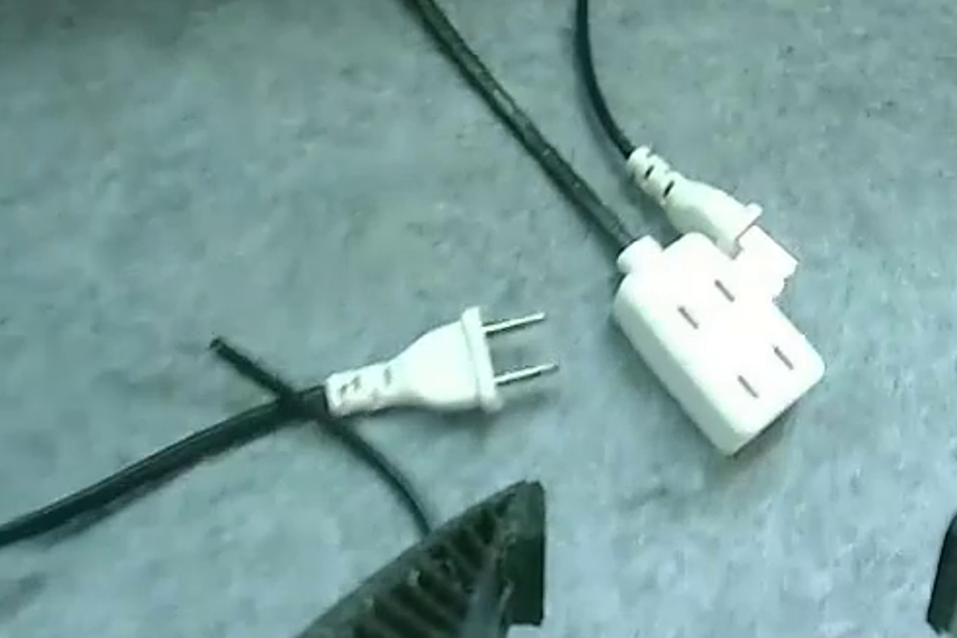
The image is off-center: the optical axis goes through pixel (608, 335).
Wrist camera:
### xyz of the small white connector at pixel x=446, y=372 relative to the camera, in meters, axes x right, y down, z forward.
(-0.040, 0.009, 0.213)

